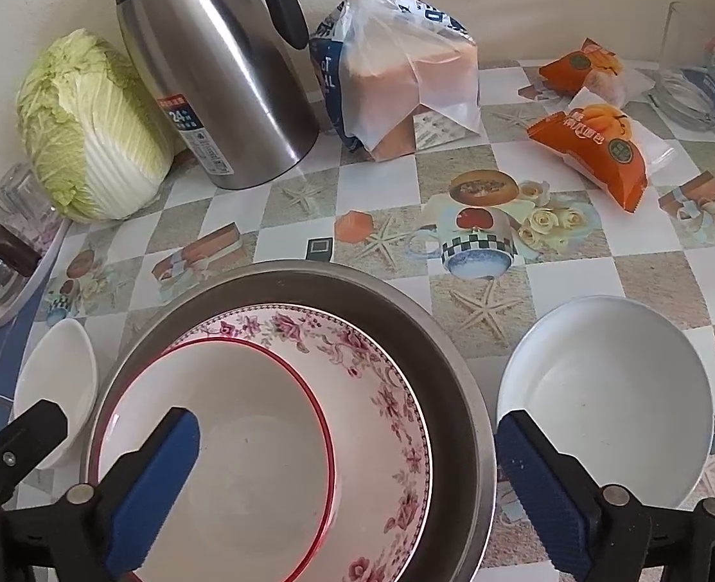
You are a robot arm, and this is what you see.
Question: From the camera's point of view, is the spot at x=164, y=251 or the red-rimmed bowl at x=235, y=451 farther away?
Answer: the spot at x=164, y=251

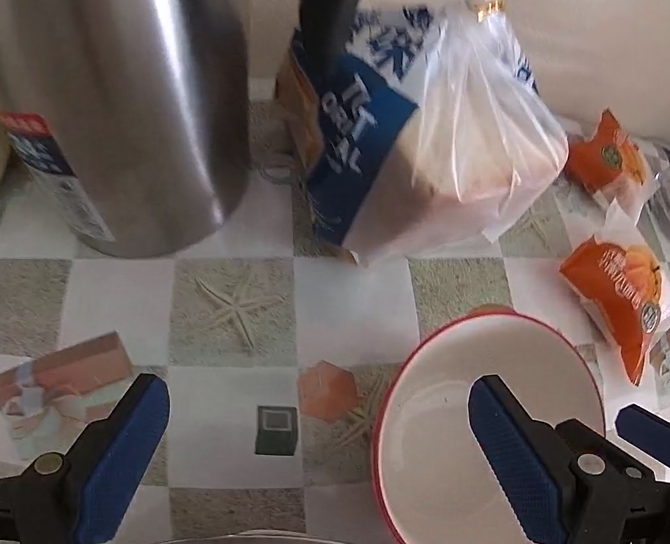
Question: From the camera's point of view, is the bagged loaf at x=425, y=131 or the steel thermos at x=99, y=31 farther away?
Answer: the bagged loaf

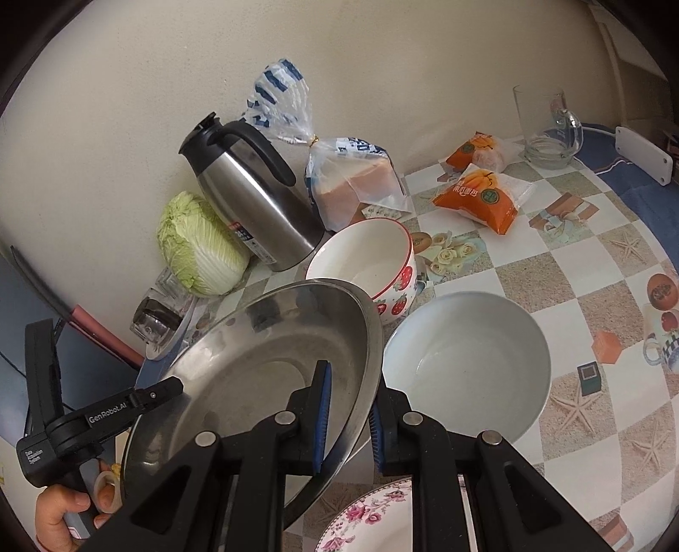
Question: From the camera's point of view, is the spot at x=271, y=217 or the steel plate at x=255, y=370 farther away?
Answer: the spot at x=271, y=217

